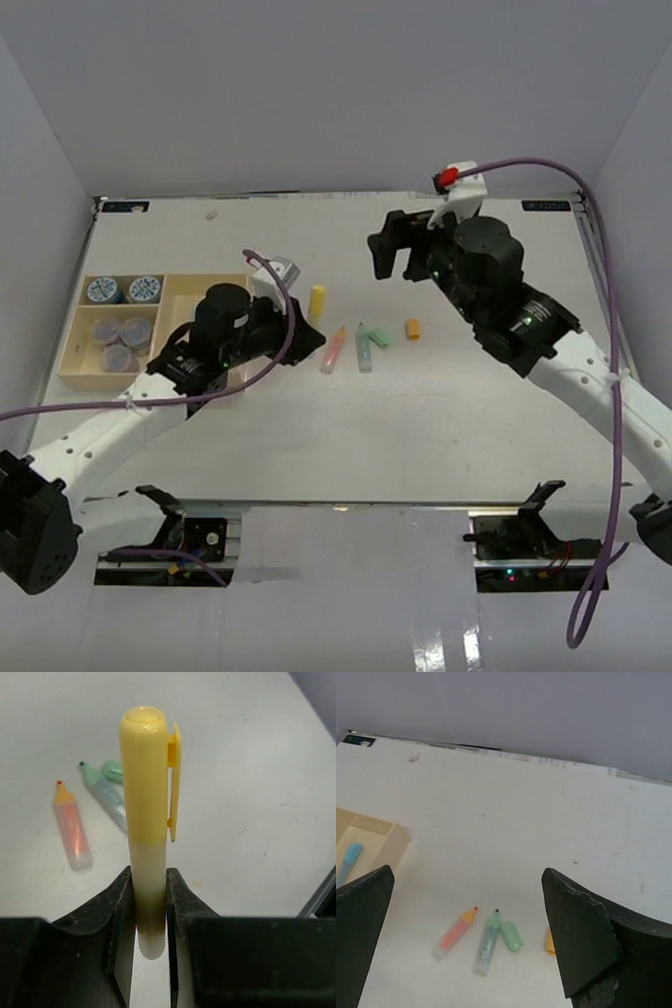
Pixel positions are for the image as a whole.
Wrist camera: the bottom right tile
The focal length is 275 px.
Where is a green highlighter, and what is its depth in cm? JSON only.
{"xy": [487, 945], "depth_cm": 43.7}
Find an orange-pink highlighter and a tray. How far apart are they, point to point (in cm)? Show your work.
Orange-pink highlighter: pixel (456, 934), depth ≈ 45.3 cm
Tray: pixel (398, 843), depth ≈ 53.3 cm
Difference across the image ≈ 19.2 cm
Depth difference = 53.3 - 45.3 = 8.0 cm
Total distance = √(difference across the image² + depth difference²) = √(19.2² + 8.0²) = 20.8 cm
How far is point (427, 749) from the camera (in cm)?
70.9
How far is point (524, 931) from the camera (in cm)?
44.9
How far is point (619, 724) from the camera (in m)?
0.512
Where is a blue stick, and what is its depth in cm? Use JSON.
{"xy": [347, 862], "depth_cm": 55.5}
